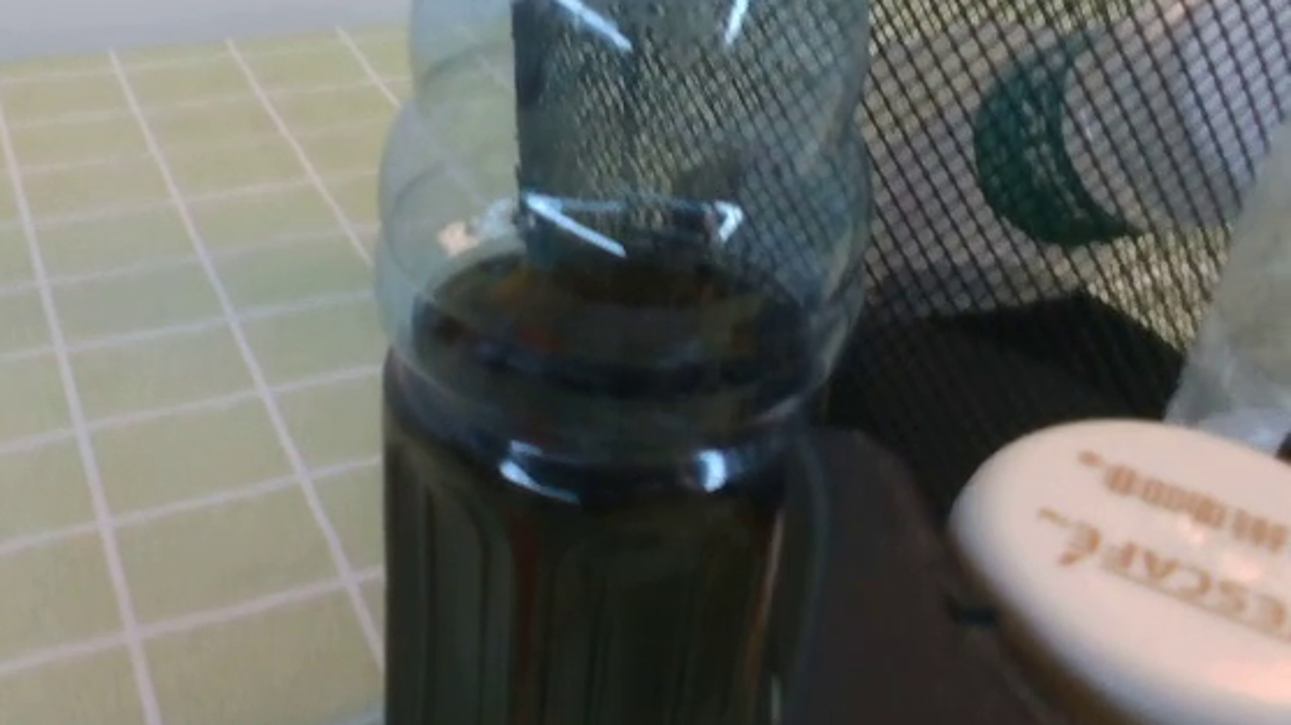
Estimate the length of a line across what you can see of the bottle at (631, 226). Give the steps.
True span ~ 7.0 cm
Edge pixels: (383, 226), (865, 226)
Apparent span = 865 - 383 = 482 px
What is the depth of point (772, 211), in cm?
18.7
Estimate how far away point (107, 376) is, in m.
0.39
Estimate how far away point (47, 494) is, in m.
0.34
